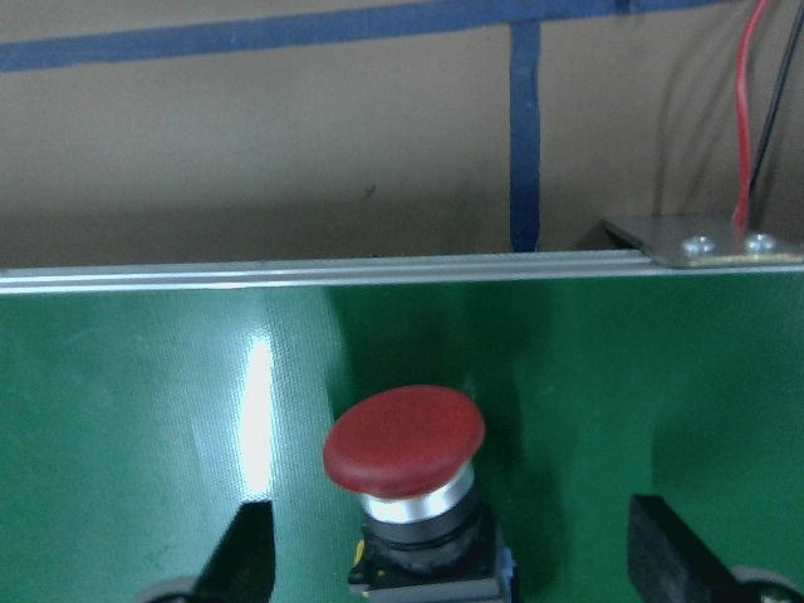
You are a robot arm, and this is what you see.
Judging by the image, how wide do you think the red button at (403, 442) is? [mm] About 40 millimeters across.
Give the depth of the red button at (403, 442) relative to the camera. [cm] Maybe 14 centimeters.
